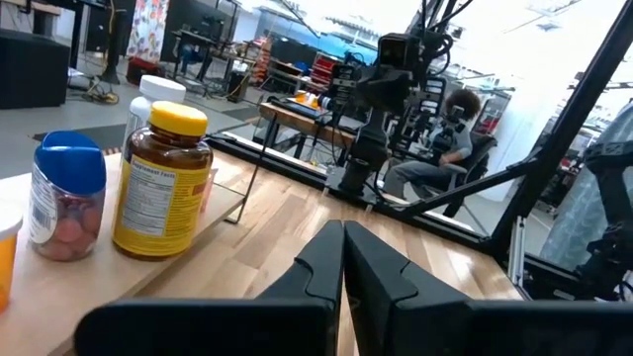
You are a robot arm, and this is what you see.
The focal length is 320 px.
Q: How far into the scene is the blue-capped bottle @ x=67, y=193, counting from the camera?
A: 23.9 centimeters
Q: What is the longest dimension of the blue-capped bottle @ x=67, y=193?
A: 10.4 centimeters
Q: How far is the large amber bottle @ x=161, y=183 from where the picture was taken?
A: 26.8 centimeters
